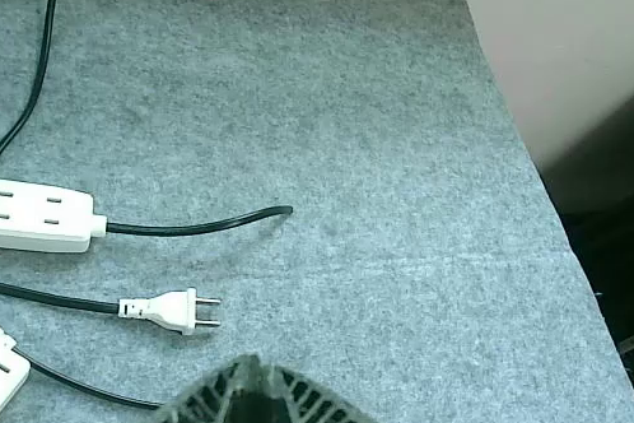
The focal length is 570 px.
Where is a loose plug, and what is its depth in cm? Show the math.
Pixel: (167, 312)
Opposite edges: (169, 292), (169, 330)
Size in pixels = 330 - 292 = 38 px
Real size ≈ 2.0 cm
Depth = focal length * real size / size in pixels = 570 * 2.0 / 38 = 30.0 cm
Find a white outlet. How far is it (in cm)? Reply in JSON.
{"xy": [33, 215], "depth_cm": 28.1}
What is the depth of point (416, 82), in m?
0.49
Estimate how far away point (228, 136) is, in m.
0.38
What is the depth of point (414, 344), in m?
0.38
